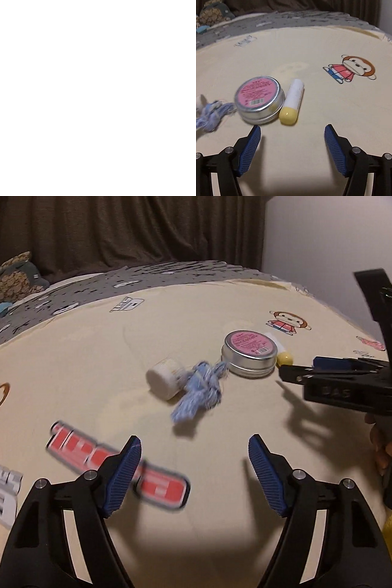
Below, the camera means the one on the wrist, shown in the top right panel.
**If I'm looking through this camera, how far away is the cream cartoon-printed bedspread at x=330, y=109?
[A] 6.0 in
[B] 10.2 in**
[A] 6.0 in

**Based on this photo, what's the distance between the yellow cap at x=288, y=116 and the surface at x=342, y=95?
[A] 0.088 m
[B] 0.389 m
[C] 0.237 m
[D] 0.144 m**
[A] 0.088 m

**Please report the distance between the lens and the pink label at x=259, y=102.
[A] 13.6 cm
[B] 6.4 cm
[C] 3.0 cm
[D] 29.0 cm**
[A] 13.6 cm

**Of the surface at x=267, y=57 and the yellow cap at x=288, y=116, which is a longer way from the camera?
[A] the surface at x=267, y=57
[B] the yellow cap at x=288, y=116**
[A] the surface at x=267, y=57

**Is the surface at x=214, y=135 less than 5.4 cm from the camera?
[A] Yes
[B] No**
[B] No

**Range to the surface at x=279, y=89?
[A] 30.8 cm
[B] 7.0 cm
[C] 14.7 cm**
[C] 14.7 cm

